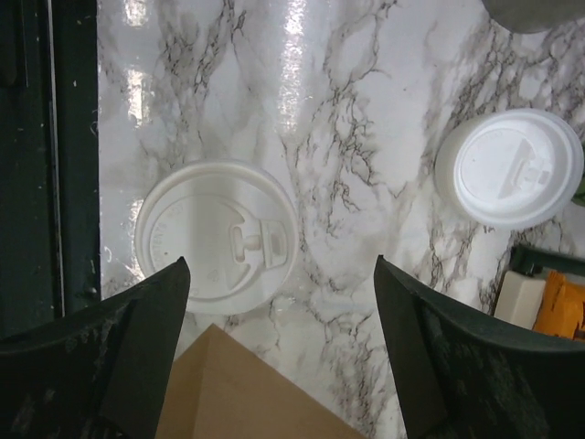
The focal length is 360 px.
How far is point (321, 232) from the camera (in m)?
0.322
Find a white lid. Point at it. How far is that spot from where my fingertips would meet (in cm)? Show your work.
Where the fingertips would meet: at (280, 269), depth: about 14.9 cm
White lid: at (220, 214), depth: about 18.4 cm
Ahead = object depth - fingertip depth = 18.4 - 14.9 = 3.5 cm
Right of the fingertips: about -3.2 cm
Down from the fingertips: about -2.3 cm
Distance = sqrt(ahead^2 + right^2 + down^2) = sqrt(3.5^2 + (-3.2)^2 + (-2.3)^2) = 5.3 cm
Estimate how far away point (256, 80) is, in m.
0.281
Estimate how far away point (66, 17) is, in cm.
25.6
